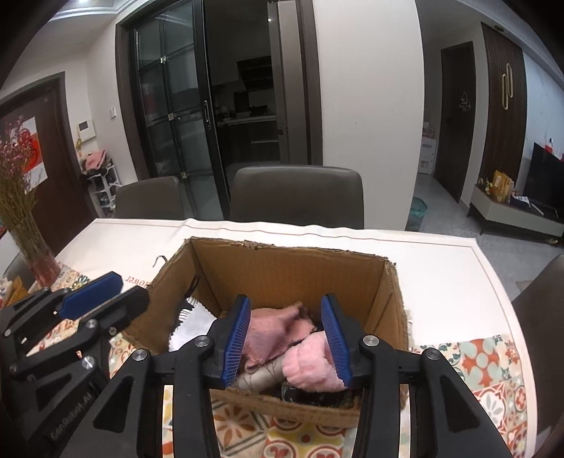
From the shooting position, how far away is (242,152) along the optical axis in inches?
125.98

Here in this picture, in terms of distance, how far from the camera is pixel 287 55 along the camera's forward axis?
991mm

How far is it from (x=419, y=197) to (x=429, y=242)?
2.25m

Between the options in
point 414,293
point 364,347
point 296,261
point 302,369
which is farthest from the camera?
point 414,293

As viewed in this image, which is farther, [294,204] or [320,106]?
[320,106]

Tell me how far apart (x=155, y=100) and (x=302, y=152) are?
1.25 m

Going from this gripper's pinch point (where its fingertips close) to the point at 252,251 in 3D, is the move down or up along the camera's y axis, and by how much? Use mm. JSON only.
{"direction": "up", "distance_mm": 27}

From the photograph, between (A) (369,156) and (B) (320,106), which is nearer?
(B) (320,106)

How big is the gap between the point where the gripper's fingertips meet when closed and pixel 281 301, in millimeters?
150

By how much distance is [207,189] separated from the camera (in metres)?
1.67

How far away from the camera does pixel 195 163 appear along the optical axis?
60.08 inches

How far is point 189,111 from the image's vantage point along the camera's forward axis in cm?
125.1

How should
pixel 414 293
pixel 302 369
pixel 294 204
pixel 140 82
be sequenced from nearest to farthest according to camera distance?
pixel 302 369, pixel 414 293, pixel 294 204, pixel 140 82

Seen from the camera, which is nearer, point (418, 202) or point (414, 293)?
point (414, 293)

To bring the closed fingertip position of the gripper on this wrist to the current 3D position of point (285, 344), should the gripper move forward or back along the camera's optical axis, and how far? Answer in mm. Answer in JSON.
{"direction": "forward", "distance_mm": 93}

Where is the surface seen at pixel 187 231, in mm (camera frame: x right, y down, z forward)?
(-267, -30, 551)

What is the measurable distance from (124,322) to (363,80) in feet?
4.25

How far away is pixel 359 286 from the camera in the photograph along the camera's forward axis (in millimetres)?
226

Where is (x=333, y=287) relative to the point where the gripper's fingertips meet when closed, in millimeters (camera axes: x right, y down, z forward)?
(53, 14, 107)

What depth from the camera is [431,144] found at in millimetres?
2503

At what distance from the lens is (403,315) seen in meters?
0.14

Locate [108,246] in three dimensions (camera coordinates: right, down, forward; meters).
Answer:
(-0.580, 0.011, 0.537)

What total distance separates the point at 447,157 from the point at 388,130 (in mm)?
2162

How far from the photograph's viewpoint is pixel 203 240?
24.7 centimetres

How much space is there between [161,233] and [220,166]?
105.4 cm

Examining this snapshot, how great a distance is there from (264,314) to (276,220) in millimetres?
372

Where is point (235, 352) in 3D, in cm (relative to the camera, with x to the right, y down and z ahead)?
(-2.1, 4.6, 8.2)
